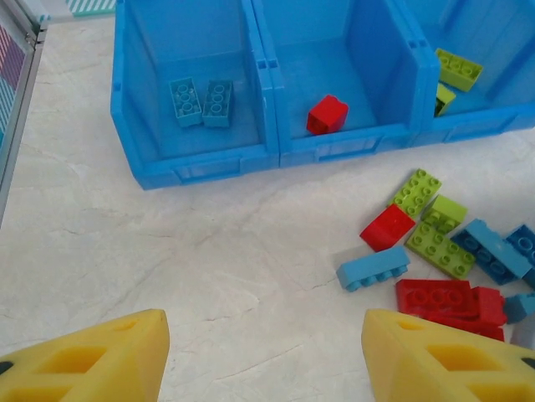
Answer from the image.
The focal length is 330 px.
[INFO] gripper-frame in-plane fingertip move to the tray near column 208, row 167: 0.057 meters to the left; 0.047 meters down.
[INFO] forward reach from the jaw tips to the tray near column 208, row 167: 0.259 meters.
